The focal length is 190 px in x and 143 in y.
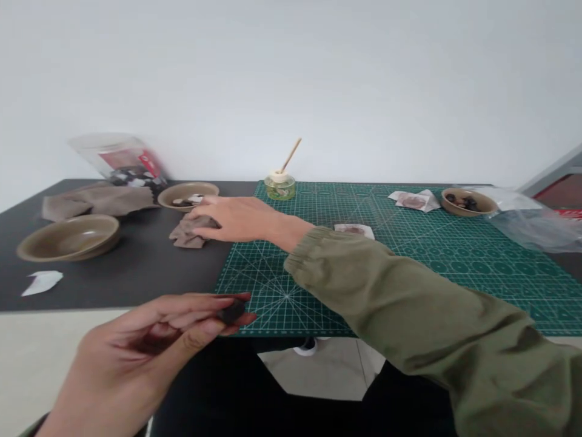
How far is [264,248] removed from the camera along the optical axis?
0.347 metres

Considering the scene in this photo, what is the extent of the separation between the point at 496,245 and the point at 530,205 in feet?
0.639

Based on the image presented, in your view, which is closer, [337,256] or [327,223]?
[337,256]

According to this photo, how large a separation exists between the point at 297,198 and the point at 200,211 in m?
0.235

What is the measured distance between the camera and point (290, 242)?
0.225 m

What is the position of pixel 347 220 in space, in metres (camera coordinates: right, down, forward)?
(0.123, 0.005, 0.400)

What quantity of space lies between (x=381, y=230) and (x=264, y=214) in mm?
254

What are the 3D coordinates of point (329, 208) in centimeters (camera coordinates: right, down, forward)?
(9.2, -3.1, 43.4)

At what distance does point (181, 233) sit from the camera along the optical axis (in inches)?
13.97

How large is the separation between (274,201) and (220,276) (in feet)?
0.797

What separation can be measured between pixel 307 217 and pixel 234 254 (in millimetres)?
175

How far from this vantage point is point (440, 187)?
0.505 metres

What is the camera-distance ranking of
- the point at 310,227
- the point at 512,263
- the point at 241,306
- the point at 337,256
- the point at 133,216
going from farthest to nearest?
the point at 133,216 → the point at 512,263 → the point at 310,227 → the point at 337,256 → the point at 241,306

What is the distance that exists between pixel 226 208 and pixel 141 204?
263 millimetres

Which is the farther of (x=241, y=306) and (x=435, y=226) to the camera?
(x=435, y=226)

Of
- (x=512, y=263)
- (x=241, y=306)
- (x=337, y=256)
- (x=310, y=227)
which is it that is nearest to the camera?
(x=241, y=306)

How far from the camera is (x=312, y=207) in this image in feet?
1.436

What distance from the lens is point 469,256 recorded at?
31.5cm

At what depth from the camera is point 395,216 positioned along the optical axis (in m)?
0.409

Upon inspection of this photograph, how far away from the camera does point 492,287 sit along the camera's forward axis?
27.0cm

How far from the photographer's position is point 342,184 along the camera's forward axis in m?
0.514

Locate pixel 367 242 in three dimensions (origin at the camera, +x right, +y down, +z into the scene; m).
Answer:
(0.084, 0.034, 0.198)

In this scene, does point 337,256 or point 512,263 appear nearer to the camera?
point 337,256
